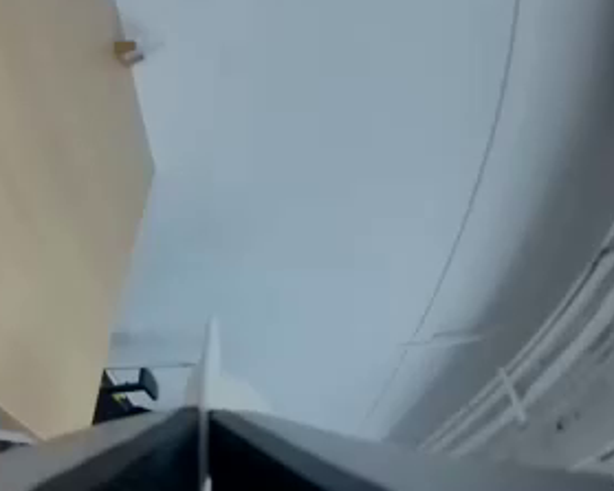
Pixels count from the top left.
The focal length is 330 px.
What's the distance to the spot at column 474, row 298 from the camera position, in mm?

2147 mm

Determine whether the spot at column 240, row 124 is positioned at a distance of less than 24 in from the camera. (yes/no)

no

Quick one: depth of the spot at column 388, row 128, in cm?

129.5 cm

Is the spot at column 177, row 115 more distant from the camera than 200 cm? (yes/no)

no

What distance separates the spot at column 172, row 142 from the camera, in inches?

42.8 in

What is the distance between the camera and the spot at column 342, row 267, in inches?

67.4 in

